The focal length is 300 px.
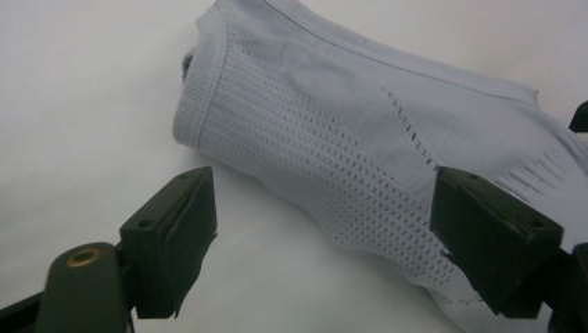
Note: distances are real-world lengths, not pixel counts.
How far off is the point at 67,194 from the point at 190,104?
8.3 centimetres

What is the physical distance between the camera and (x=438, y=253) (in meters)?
0.130

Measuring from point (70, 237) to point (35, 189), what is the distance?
0.032 m

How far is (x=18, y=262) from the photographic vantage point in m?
0.136

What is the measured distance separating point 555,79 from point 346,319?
0.991 ft

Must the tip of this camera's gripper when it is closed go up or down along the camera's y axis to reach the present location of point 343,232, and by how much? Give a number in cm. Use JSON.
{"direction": "down", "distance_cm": 2.5}

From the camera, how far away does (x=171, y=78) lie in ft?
0.633

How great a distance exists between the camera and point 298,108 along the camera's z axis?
0.138m

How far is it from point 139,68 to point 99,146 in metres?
0.058

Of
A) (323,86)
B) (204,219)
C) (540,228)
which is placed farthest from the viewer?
(323,86)

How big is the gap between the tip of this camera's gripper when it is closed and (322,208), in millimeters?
38

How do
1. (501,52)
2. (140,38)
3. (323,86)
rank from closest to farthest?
(323,86)
(140,38)
(501,52)

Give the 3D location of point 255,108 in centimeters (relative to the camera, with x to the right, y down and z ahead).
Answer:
(-1.7, -2.6, 13.7)

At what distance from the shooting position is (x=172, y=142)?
176 mm

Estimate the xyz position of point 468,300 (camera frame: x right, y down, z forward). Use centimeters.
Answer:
(7.8, 6.0, 13.4)

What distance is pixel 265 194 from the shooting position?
0.174 metres

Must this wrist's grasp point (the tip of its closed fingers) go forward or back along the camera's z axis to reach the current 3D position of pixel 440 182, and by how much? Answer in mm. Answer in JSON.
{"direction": "back", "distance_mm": 22}

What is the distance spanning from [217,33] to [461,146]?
122 mm

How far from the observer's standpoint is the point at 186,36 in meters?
0.209

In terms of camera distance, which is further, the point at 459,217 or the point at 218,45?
the point at 218,45

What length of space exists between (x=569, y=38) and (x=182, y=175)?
0.421 meters

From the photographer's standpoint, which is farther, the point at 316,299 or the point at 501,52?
the point at 501,52

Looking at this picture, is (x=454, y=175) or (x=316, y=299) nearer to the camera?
(x=454, y=175)

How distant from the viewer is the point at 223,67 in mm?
135

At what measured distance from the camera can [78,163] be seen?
16.0cm

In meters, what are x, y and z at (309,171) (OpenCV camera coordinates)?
(0.007, 0.002, 0.137)

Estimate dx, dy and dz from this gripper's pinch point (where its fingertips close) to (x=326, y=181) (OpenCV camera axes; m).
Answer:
(0.005, -0.001, 0.023)
